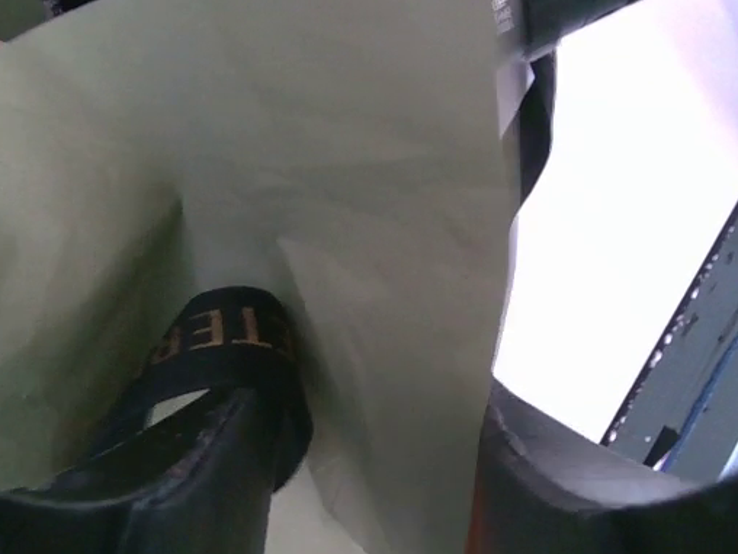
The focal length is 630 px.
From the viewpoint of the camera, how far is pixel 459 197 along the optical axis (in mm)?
107

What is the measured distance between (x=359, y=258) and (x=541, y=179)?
0.20 meters

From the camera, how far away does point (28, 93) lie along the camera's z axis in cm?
13.5

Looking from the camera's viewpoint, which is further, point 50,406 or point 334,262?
point 50,406

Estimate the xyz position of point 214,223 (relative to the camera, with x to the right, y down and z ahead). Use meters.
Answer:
(-0.035, -0.012, 0.142)

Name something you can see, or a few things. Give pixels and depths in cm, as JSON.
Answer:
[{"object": "ribbon", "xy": [218, 342], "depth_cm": 12.7}]

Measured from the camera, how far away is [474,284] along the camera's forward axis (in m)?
0.11

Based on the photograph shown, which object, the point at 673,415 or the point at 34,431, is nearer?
the point at 34,431

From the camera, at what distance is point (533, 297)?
0.31 meters

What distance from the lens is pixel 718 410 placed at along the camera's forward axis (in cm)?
40.4

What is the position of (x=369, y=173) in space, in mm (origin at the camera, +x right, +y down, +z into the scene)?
(0, -19, 113)

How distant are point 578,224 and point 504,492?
0.895 ft

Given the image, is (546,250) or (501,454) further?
(546,250)

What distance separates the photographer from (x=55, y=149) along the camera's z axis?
0.466 ft

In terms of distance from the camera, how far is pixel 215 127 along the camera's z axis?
122mm

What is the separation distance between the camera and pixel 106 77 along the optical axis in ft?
0.41

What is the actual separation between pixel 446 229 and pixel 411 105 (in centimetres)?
2.2
